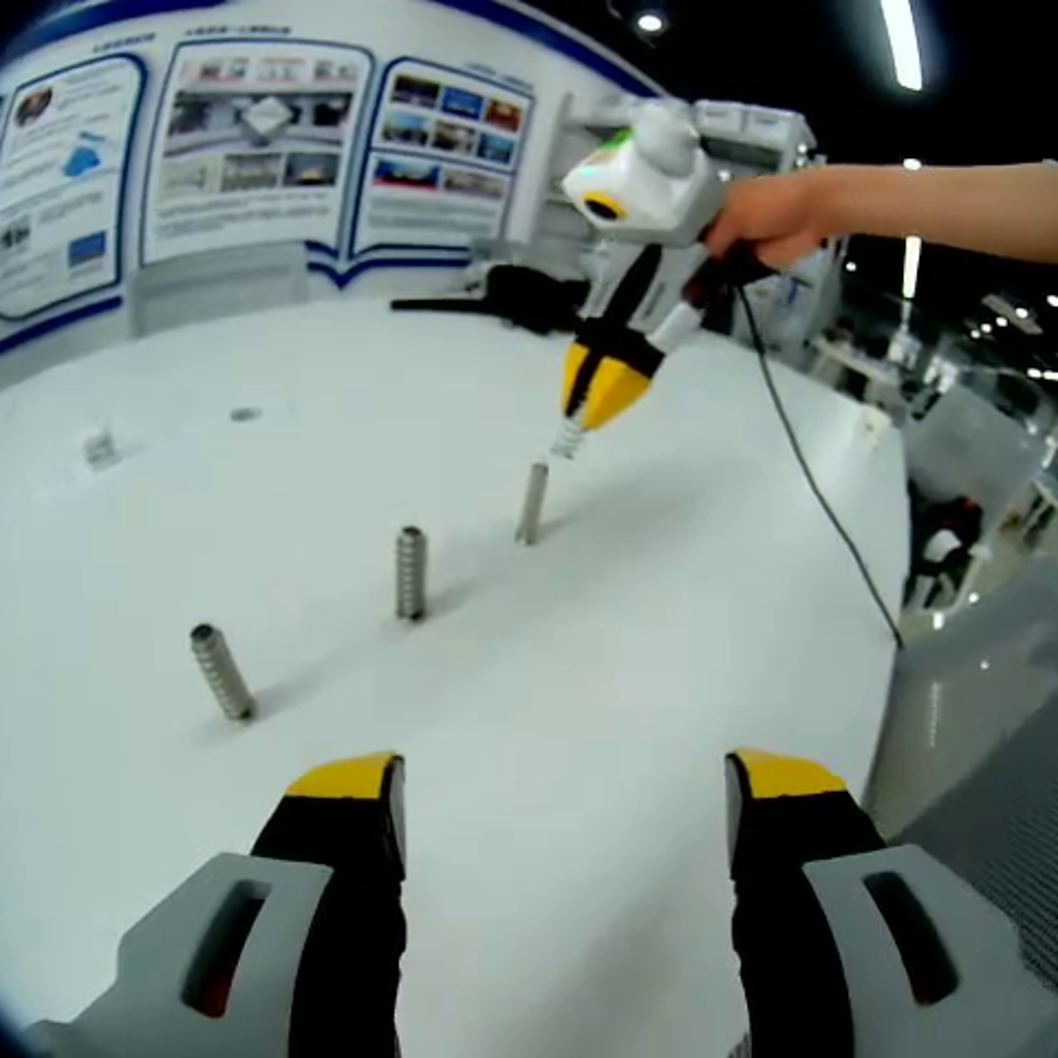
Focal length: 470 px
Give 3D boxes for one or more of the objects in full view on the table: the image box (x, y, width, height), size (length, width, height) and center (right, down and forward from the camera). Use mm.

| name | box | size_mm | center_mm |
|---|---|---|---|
| metal spring | [190, 624, 66, 97] | [17, 10, 57] | [-130, 65, 163] |
| metal spring | [397, 527, 31, 95] | [15, 8, 55] | [-61, 27, 235] |

